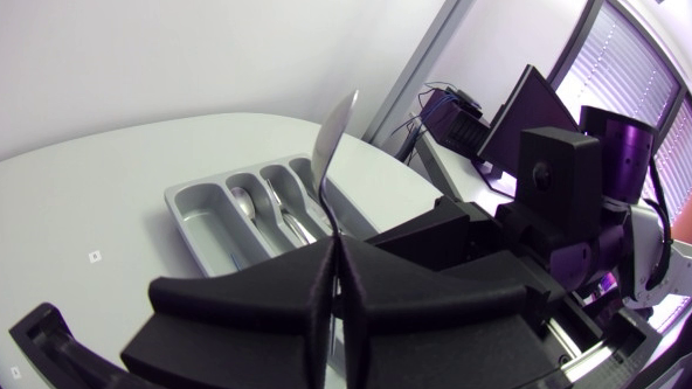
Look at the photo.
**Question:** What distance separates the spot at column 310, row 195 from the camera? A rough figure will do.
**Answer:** roughly 0.51 metres

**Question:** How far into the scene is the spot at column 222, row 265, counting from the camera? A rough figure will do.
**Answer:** roughly 0.33 metres

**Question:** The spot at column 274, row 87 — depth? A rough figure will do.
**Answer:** roughly 0.65 metres

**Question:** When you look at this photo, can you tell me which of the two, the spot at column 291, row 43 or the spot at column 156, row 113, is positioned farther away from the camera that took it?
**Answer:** the spot at column 291, row 43

